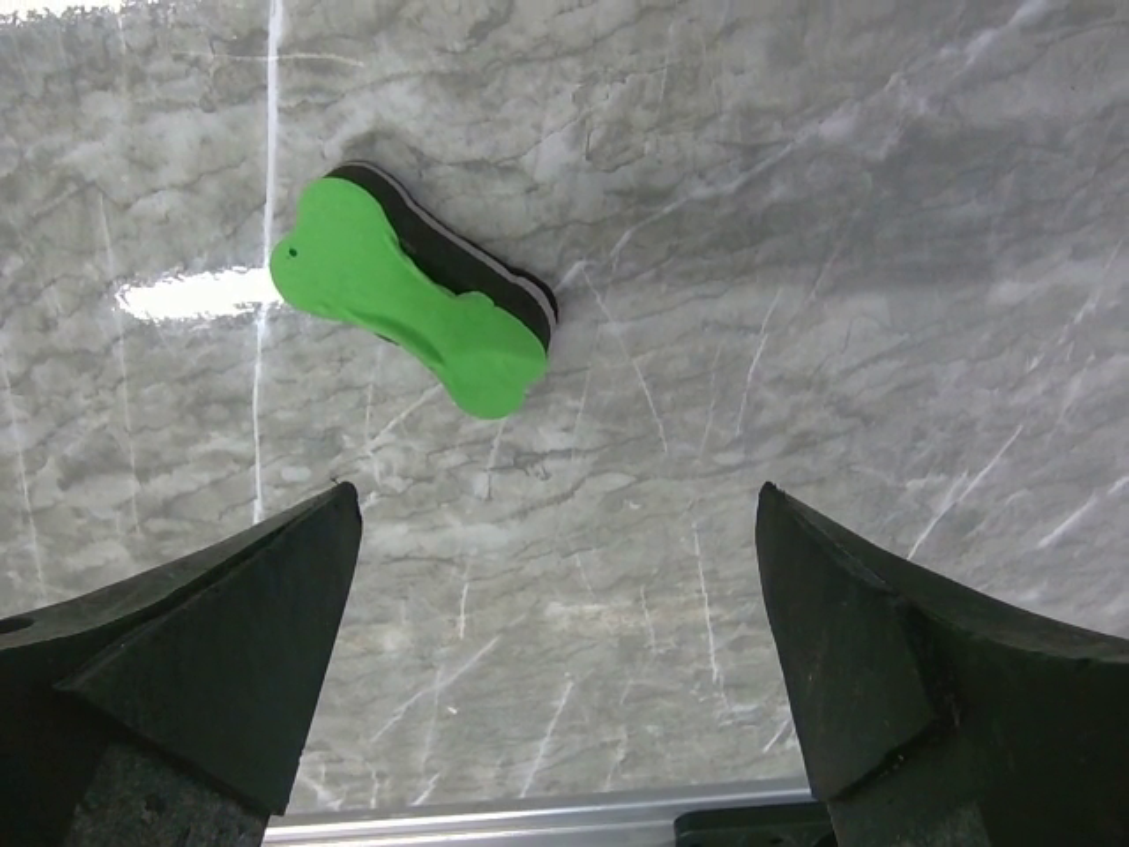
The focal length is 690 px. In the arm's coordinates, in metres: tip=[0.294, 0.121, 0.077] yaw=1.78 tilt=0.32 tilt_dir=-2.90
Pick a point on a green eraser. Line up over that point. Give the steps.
Green eraser: at (415, 292)
Going straight down, the gripper lands at: (565, 361)
Offset right in the picture ≈ -0.037 m
Offset up in the picture ≈ 0.030 m
Picture right, in the arm's axes = (cos(yaw), sin(yaw)) = (cos(1.78), sin(1.78)) = (-0.208, 0.978)
Picture up, in the arm's axes = (-sin(yaw), cos(yaw)) = (-0.978, -0.208)
Move = offset right × picture right + offset up × picture up = -0.037 × (-0.208, 0.978) + 0.030 × (-0.978, -0.208) = (-0.022, -0.042) m
Target = tip + move = (0.294, 0.121) + (-0.022, -0.042) = (0.272, 0.079) m
Length of the move = √((-0.022)² + (-0.042)²) = 0.047 m
Lined up already (within 0.02 m)? 0.047 ≥ 0.02, so no
